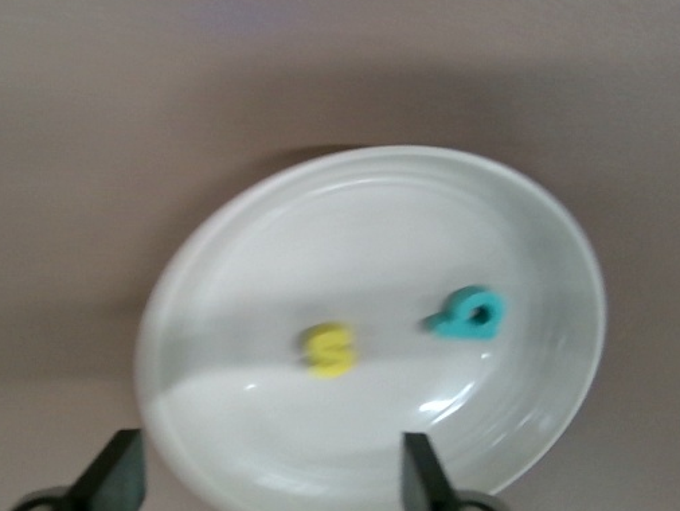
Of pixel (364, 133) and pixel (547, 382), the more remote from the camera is pixel (547, 382).
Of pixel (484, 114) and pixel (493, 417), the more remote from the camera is pixel (493, 417).
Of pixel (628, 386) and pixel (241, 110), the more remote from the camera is pixel (628, 386).
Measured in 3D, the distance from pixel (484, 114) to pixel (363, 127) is 0.05 m.
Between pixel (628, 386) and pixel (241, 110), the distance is 0.24 m.
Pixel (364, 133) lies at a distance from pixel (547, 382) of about 0.15 m.
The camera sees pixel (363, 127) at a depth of 0.20 m.
